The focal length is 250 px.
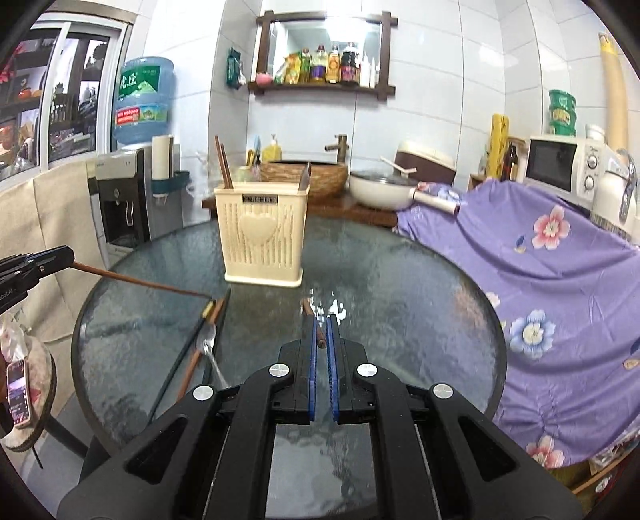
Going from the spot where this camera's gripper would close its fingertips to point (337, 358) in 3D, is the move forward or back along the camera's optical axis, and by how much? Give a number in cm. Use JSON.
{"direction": "back", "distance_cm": 4.0}

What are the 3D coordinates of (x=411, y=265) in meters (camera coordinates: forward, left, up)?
(0.509, -0.199, -0.017)

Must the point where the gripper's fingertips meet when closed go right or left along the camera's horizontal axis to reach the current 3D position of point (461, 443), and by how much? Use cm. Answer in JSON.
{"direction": "right", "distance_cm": 3.6}

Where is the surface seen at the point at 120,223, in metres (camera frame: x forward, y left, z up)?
(0.827, 0.887, 0.153)

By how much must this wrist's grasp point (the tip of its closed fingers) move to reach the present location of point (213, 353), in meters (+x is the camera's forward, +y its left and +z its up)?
(0.121, 0.124, -0.073)

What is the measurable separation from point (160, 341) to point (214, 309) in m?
0.095

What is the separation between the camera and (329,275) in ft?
1.477

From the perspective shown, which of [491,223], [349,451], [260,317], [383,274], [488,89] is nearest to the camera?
[349,451]

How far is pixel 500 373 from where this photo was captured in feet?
0.763

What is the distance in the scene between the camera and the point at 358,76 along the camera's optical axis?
0.952 meters

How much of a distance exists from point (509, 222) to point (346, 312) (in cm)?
78.9

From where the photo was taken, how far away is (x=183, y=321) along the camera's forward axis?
11.81 inches

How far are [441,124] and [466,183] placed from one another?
36.4 cm

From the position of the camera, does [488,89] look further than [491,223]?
Yes

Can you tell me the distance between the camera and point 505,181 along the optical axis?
0.834 metres

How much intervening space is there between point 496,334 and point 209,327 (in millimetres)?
423

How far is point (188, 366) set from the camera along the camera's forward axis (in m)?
0.232

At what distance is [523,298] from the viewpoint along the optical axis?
0.507 metres

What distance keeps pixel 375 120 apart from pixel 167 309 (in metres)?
1.252

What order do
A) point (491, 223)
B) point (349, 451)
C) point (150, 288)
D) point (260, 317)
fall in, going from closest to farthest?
point (349, 451) < point (260, 317) < point (150, 288) < point (491, 223)

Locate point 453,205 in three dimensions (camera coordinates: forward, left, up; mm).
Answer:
(745, -463, 182)

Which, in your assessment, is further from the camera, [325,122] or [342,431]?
[325,122]

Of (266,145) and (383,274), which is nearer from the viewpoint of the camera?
(383,274)

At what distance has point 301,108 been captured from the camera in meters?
1.147

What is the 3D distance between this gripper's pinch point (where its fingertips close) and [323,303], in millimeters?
244

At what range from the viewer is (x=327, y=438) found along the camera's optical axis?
7.01 inches

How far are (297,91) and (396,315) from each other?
126.3cm
